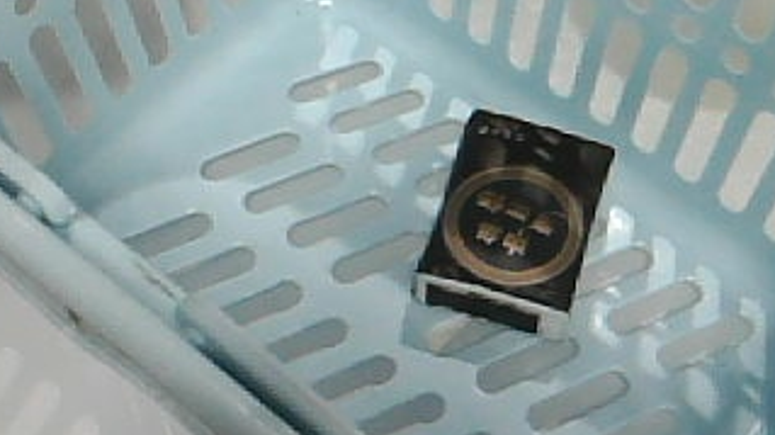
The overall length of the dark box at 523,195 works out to 7 cm.
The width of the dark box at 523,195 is 5 cm.
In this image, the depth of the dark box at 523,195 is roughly 42 cm.
